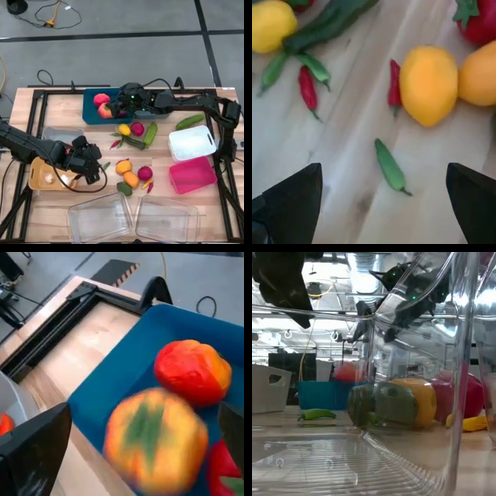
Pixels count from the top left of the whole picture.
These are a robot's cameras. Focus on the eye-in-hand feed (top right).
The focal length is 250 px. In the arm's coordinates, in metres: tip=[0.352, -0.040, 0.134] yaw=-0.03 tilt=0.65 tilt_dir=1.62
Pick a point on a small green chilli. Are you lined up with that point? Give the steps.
Small green chilli: at (391, 168)
Where the gripper would land, going straight down: (381, 194)
Gap right in the image ≈ 0.009 m
Gap up in the image ≈ 0.023 m
Image right, in the arm's axes = (cos(yaw), sin(yaw)) = (cos(-0.03), sin(-0.03)) = (1.000, -0.030)
Image up, in the arm's axes = (-sin(yaw), cos(yaw)) = (0.030, 1.000)
Move = gap right × image right + gap up × image up = 0.009 × (1.000, -0.030) + 0.023 × (0.030, 1.000) = (0.010, 0.023) m
Goal = tip + move = (0.352, -0.040) + (0.010, 0.023) = (0.362, -0.017) m
Distance to move = √(0.010² + 0.023²) = 0.025 m
Lined up (within 0.02 m)? 0.025 ≥ 0.02, so no
